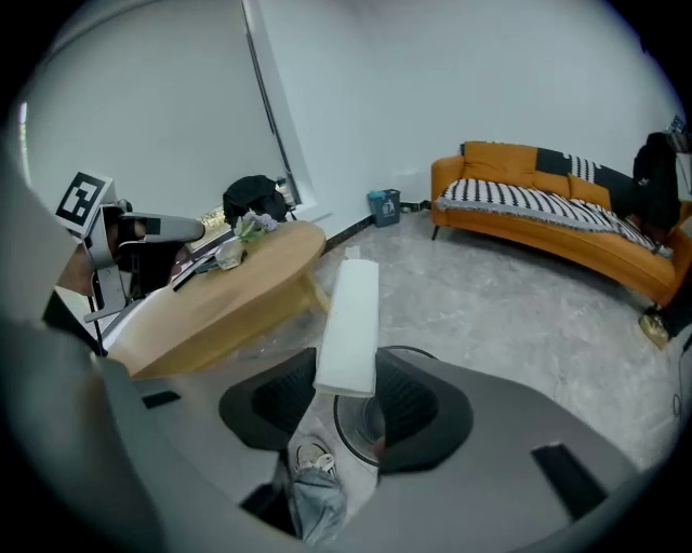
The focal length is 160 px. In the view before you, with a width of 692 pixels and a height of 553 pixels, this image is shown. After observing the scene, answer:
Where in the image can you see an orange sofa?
(551,246)

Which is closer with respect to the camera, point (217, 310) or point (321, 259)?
point (217, 310)

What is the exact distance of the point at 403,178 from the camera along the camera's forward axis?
147.9 cm

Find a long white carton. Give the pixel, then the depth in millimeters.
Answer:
[351,319], 102 millimeters

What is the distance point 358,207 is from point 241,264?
114.9 centimetres

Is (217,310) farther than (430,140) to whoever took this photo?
No

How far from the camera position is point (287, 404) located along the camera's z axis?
6.8 centimetres

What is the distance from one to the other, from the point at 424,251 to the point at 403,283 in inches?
13.27

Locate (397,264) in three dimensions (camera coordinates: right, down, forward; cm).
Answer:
(30.7, -6.3, 97.9)

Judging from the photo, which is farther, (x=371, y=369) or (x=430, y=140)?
(x=430, y=140)

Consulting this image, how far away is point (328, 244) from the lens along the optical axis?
4.205 ft

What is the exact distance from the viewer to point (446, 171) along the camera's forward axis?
0.761m

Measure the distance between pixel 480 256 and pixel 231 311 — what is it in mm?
1185

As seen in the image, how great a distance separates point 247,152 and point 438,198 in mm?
1235

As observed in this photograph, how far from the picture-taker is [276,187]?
0.948m

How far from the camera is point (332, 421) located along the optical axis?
42.7 centimetres

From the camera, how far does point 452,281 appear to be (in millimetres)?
757

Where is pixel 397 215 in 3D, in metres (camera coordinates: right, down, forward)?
(0.447, -0.525, 1.383)

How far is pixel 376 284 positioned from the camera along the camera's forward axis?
4.54 inches
